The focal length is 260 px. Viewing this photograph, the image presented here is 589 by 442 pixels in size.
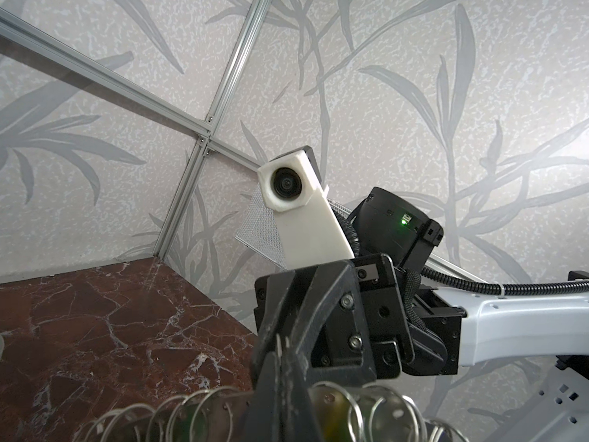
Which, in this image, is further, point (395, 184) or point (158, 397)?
point (395, 184)

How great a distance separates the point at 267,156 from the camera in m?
0.745

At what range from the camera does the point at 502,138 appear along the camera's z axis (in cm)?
59.5

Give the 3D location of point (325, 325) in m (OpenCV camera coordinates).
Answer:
(0.018, 0.057, 0.156)

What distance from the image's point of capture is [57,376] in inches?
14.21

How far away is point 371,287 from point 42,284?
0.613 m

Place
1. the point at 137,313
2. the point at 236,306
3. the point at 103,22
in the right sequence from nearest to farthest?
1. the point at 103,22
2. the point at 137,313
3. the point at 236,306

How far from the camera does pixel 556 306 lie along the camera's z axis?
265 mm

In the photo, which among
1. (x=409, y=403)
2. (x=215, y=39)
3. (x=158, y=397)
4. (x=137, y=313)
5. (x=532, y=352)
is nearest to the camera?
(x=409, y=403)

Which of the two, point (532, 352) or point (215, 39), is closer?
point (532, 352)

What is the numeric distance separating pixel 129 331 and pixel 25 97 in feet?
1.333

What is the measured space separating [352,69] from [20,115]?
68.0 centimetres

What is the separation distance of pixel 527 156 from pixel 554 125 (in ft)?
0.236

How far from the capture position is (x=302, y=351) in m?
0.111

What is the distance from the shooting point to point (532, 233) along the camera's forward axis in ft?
1.903

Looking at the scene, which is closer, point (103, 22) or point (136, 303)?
point (103, 22)

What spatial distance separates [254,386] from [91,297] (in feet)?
1.873

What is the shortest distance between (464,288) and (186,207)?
0.745 m

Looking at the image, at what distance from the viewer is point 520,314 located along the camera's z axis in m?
0.259

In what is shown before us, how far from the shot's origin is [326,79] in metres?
0.699

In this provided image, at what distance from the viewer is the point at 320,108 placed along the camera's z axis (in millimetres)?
703

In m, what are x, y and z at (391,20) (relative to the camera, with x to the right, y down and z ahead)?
(0.235, -0.459, 0.655)

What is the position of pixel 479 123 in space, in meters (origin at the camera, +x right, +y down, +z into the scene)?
(0.408, -0.202, 0.607)
